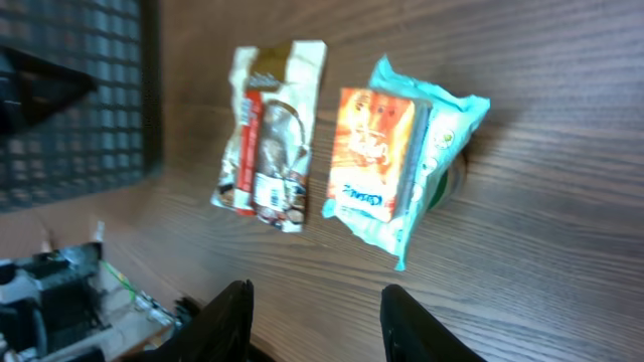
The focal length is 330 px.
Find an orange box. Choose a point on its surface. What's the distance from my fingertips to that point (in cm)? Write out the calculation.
Where the fingertips would meet: pixel (318, 299), depth ≈ 9.5 cm
Orange box: pixel (376, 115), depth ≈ 19.2 cm
Ahead = object depth - fingertip depth = 19.2 - 9.5 = 9.7 cm
Right of the fingertips ≈ 3.4 cm
Down from the fingertips ≈ -7.3 cm
Distance = √(ahead² + right² + down²) = √(9.7² + 3.4² + (-7.3)²) = 12.6 cm
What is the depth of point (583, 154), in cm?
23.7
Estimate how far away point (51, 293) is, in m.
3.269
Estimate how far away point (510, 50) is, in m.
0.258
